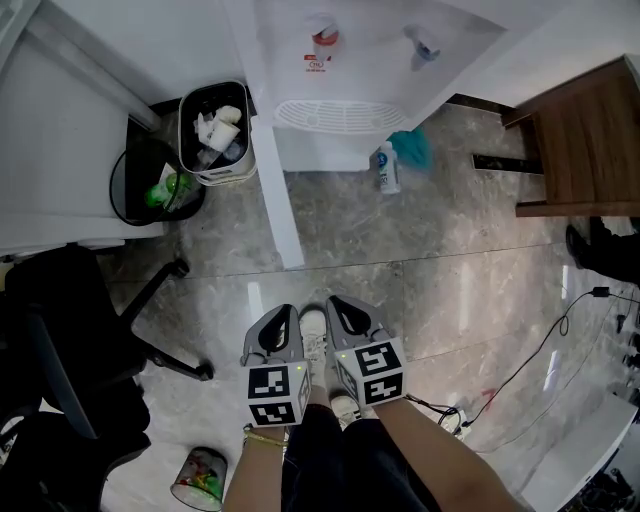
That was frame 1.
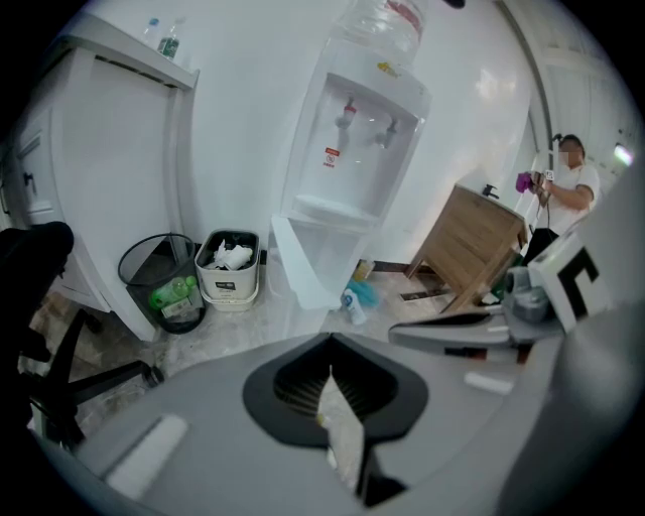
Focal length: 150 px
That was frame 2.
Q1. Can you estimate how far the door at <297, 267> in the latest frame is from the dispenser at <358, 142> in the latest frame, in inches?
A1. 12.9

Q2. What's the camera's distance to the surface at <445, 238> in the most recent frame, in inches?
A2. 31.7

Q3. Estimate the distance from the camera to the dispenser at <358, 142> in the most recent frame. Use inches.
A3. 12.2

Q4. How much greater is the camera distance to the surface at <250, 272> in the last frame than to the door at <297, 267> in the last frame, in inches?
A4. 8.3

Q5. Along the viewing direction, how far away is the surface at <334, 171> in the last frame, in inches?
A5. 13.5

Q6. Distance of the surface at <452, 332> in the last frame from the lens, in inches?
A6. 3.1

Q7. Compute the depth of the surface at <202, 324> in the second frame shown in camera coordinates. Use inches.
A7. 16.9

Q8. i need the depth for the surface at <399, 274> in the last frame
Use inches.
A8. 41.5

